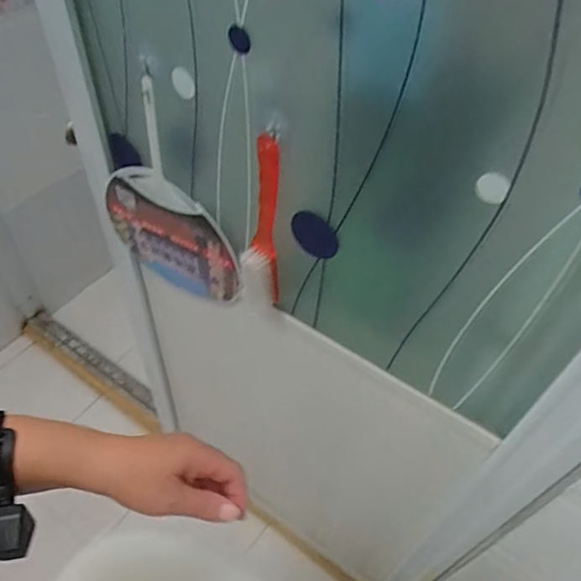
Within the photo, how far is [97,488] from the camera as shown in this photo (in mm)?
393

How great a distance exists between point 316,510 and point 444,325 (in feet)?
2.489

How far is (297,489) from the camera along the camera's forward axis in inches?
44.89

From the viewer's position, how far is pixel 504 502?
622mm

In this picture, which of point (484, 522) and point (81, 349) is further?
point (81, 349)

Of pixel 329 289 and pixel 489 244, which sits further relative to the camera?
pixel 329 289

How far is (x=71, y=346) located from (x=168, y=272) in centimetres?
92.7

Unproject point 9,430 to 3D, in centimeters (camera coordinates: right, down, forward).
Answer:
(-20.2, 10.1, 38.0)

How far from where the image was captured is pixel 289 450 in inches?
42.75

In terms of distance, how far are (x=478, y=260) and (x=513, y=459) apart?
0.250 meters

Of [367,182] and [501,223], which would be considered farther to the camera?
[367,182]

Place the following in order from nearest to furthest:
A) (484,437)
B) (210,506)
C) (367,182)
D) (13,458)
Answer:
(13,458)
(210,506)
(367,182)
(484,437)

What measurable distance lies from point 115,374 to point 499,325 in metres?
1.265

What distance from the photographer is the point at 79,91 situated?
2.285 ft

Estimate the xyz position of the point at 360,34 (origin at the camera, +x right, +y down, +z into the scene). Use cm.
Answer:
(5.2, -18.9, 38.9)

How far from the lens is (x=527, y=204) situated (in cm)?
38.8

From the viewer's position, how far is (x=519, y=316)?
0.467 meters

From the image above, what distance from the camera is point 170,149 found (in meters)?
0.655

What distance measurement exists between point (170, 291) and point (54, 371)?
2.586ft

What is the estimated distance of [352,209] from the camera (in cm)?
49.7

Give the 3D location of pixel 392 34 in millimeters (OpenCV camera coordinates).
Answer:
(72, -180, 373)

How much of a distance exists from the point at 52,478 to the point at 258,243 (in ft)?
1.035

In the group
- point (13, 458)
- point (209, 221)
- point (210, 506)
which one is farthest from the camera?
point (209, 221)
